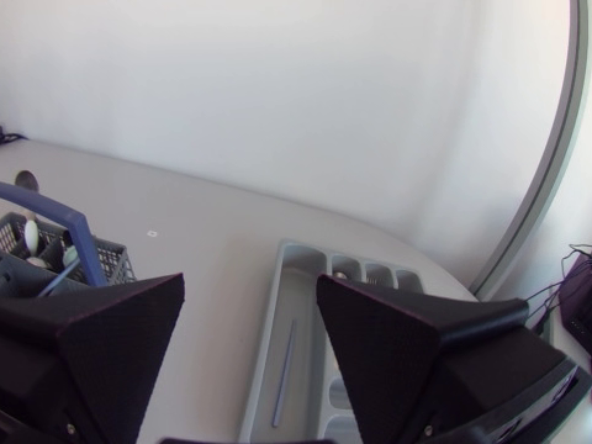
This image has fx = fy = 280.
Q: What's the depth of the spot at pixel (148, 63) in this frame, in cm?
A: 56.2 cm.
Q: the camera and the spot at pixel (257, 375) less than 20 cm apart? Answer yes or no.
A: No.
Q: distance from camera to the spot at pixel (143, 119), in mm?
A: 643 mm.
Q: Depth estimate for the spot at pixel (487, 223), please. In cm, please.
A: 75.9 cm.
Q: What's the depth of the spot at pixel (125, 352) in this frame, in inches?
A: 2.2 in.
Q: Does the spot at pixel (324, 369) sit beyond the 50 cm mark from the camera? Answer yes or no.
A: No.
